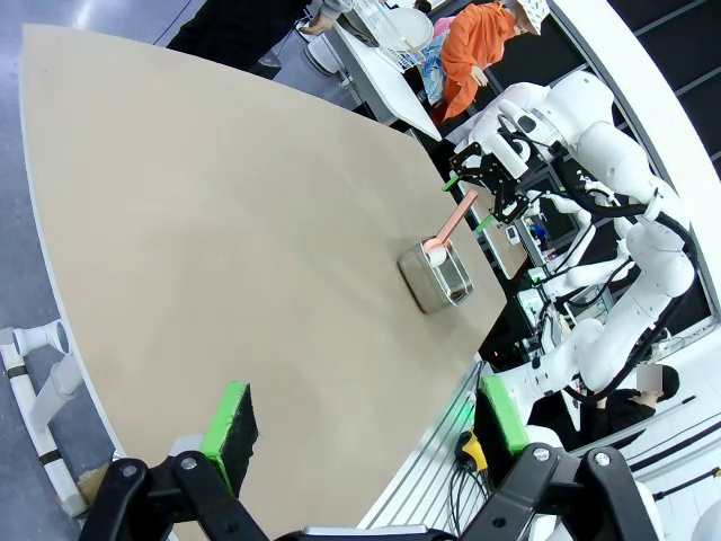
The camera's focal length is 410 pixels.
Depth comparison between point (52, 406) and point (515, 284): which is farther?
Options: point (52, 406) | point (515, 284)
point (515, 284)
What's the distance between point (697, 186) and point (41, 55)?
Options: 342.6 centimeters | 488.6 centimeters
488.6 centimeters
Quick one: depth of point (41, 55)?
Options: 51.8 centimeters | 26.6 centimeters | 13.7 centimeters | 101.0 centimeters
26.6 centimeters
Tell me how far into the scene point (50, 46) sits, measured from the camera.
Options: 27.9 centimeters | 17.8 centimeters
27.9 centimeters
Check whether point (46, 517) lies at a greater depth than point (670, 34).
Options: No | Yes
No
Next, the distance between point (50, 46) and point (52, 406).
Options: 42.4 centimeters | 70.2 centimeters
70.2 centimeters
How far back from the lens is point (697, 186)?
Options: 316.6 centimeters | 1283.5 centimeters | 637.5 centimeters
316.6 centimeters
